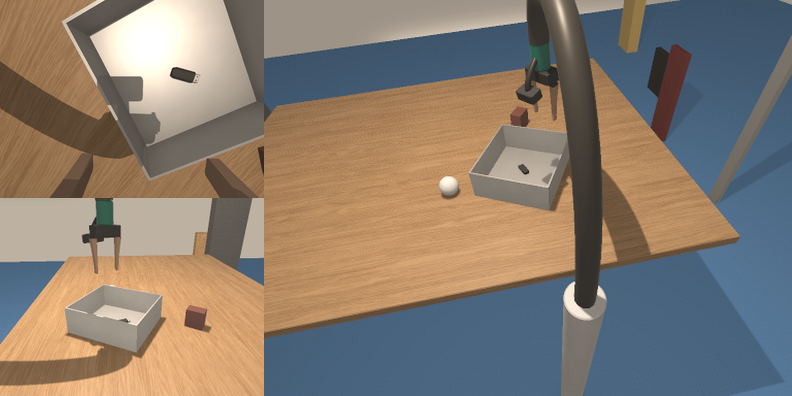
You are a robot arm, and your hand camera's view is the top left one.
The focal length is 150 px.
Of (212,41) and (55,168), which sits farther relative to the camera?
(55,168)

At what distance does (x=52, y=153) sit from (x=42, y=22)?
258 millimetres

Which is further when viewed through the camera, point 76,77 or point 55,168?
point 55,168

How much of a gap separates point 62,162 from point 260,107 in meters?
0.397

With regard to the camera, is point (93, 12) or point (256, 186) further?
point (256, 186)

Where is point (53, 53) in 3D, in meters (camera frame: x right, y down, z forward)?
(-0.143, -0.082, 0.279)

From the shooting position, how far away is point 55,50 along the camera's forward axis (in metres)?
0.278

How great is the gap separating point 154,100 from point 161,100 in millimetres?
12

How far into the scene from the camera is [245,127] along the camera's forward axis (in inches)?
9.16

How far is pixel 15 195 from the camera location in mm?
360

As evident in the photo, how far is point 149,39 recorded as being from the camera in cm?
26.4

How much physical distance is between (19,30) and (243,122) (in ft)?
1.348

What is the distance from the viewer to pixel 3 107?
0.308m

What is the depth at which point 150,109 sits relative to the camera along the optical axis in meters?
0.293

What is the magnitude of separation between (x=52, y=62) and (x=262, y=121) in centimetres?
35.8

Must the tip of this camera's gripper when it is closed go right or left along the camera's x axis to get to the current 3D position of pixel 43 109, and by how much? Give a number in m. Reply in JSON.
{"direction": "left", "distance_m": 0.186}

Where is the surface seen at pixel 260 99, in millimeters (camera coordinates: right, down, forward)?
(225, 1, 267)

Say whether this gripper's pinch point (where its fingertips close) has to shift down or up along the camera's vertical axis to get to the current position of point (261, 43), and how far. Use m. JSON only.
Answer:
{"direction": "up", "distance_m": 0.111}

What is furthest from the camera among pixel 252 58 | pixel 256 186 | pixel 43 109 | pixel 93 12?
pixel 256 186

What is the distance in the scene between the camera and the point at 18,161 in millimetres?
337

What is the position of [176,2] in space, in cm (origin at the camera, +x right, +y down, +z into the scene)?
(7.3, -15.7, 24.9)

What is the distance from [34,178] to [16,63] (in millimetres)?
253

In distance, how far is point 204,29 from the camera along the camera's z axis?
256 millimetres

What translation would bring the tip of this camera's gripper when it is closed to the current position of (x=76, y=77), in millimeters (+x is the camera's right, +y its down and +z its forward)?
(-113, -74, 206)

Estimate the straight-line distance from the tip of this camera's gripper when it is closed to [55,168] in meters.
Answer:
0.332

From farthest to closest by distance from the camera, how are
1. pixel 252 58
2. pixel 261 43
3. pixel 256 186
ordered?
pixel 256 186 → pixel 252 58 → pixel 261 43

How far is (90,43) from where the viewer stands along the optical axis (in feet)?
0.813
